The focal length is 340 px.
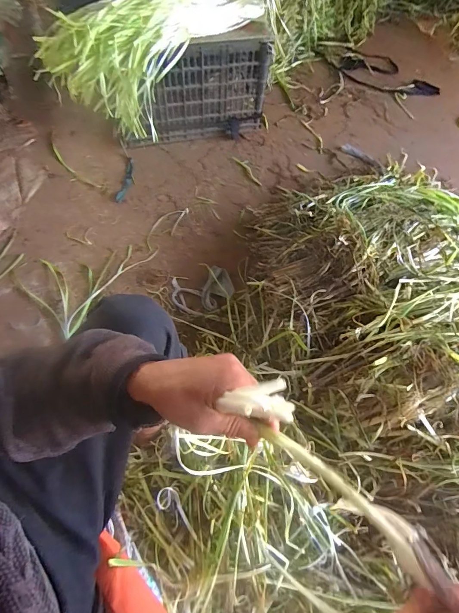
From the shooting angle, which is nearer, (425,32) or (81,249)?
(81,249)

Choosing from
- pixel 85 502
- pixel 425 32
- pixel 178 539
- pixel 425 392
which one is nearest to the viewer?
pixel 85 502

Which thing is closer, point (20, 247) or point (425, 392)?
point (425, 392)

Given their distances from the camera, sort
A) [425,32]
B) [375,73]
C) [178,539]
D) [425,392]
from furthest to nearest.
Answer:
1. [425,32]
2. [375,73]
3. [425,392]
4. [178,539]

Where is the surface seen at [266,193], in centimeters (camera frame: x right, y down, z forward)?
(12.5, -37.8, 114.1)

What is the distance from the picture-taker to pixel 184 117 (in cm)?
114.3

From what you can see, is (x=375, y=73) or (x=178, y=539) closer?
(x=178, y=539)

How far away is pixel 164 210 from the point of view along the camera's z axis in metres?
1.07

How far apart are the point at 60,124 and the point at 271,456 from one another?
1274 mm

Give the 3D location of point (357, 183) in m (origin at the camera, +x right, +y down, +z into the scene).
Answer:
(0.422, -0.403, 1.122)

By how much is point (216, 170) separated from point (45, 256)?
0.61 m

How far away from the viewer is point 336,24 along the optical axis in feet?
5.04

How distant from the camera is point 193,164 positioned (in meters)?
1.15

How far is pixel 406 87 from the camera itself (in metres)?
1.45

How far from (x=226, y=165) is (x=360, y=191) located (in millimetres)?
449

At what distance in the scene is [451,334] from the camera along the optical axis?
714 mm

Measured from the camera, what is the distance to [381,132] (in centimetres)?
132.4

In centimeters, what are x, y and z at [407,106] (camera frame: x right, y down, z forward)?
(73.1, -82.1, 140.2)

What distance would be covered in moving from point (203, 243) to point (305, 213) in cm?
31.4

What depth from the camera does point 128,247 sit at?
99.5 centimetres

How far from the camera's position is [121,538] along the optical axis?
21.91 inches

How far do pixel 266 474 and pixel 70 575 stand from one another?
32.6cm

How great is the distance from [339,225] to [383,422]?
48.1 centimetres
